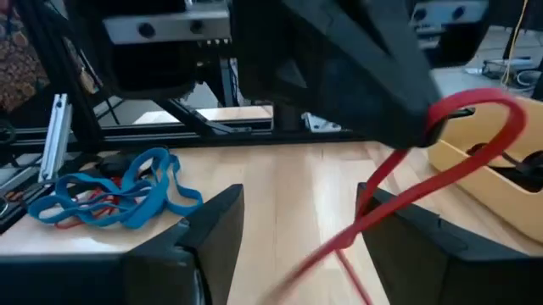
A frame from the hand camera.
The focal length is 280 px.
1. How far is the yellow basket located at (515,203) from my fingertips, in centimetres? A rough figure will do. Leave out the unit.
28
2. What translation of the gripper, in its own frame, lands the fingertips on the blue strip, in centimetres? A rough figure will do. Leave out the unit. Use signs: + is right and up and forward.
-16, -12, +17
